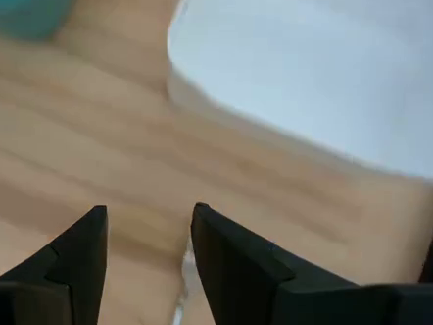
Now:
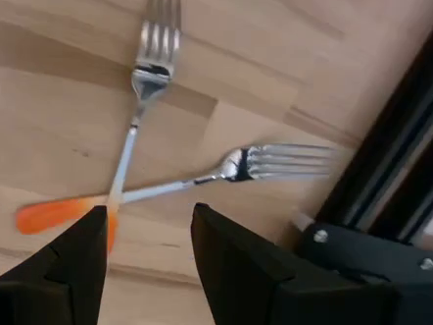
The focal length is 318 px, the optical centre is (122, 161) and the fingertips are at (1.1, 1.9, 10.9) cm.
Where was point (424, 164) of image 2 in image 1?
out of view
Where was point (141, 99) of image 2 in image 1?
[186, 282]
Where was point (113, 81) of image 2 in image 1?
[168, 267]
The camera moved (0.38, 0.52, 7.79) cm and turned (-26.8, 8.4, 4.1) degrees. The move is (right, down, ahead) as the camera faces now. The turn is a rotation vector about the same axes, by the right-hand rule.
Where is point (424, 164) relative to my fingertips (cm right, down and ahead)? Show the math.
Same point in image 1: out of view, so can't triangulate
Depth ≈ 21.4 cm
Right of the camera ≈ 20.6 cm
Down from the camera ≈ 0.2 cm
Offset = (right, down, depth) - fingertips = (20.6, 0.2, 21.4) - (1.1, 1.9, 10.9) = (19.5, -1.7, 10.5) cm
Would the fingertips close on that exact spot? no
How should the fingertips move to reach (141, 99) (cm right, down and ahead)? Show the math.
Same point in image 1: (186, 282)
Lens distortion: small, but the point shifts too little to triangulate reliably
Depth ≈ 18.7 cm
Right of the camera = (x - centre x) · depth / focal length = (141 - 122) · 18.7 / 318 = 1.1 cm
Down from the camera = (y - centre y) · depth / focal length = (99 - 161) · 18.7 / 318 = -3.6 cm
Offset = (right, down, depth) - fingertips = (1.1, -3.6, 18.7) - (1.1, 1.9, 10.9) = (0.0, -5.5, 7.8) cm
Would the fingertips close on that exact spot? no
